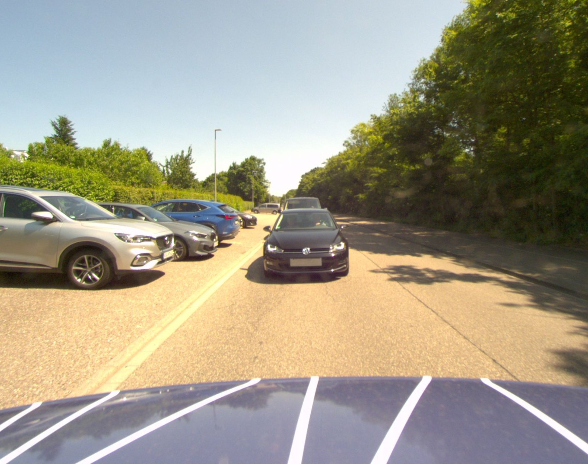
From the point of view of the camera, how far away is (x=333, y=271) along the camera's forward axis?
20.6ft

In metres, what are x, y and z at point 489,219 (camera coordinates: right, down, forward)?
(10.79, -0.69, 17.57)

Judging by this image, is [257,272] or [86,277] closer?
[86,277]

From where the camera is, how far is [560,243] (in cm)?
1191

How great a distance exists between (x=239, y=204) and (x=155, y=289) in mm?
42061

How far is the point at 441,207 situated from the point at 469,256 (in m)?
17.0

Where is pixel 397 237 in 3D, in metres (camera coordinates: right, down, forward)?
(5.51, 0.27, 17.16)

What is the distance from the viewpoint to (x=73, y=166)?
55.8ft

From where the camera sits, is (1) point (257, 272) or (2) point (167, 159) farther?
(2) point (167, 159)

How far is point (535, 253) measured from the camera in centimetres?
1094

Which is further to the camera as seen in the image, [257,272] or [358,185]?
[358,185]

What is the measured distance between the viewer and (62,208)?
20.7ft

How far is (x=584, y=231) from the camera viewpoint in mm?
11273

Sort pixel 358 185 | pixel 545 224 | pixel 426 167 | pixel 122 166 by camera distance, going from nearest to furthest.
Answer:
pixel 545 224
pixel 122 166
pixel 426 167
pixel 358 185

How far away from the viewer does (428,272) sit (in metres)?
8.08

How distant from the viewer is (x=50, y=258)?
5.61 m

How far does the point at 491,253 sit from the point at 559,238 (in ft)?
13.5

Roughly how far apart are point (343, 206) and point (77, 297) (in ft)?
209

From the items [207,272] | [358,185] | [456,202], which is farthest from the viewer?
[358,185]

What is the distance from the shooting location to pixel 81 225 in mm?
6698

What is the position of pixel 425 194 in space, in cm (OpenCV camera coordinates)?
(996, -282, 2418)

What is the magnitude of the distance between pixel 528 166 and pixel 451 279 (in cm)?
902

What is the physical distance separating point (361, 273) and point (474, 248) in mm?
7001
